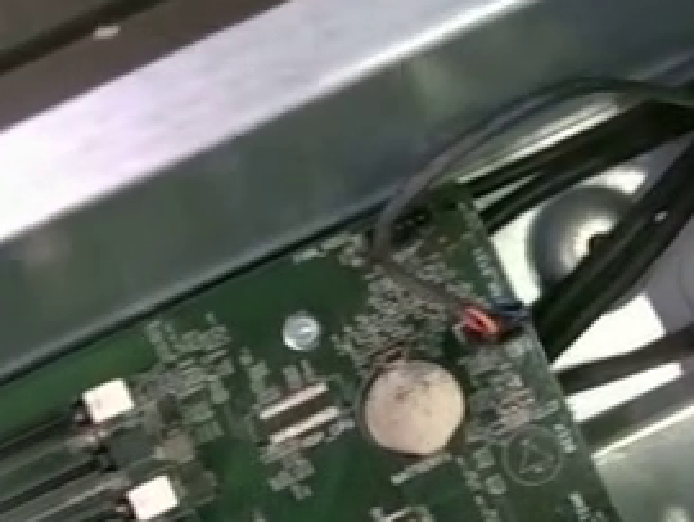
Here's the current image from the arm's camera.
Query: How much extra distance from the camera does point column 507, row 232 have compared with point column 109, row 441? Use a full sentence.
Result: The difference in camera distance, point column 507, row 232 minus point column 109, row 441, is 1.6 in.
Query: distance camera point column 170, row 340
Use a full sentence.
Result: From where the picture was taken, point column 170, row 340 is about 8.4 in away.
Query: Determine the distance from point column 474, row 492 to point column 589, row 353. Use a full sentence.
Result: The distance separating point column 474, row 492 and point column 589, row 353 is roughly 1.7 in.
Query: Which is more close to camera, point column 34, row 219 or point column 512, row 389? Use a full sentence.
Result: Between point column 34, row 219 and point column 512, row 389, the one more in the foreground is point column 34, row 219.
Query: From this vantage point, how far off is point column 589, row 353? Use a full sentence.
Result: The distance from the camera to point column 589, row 353 comes out to 9.1 in.
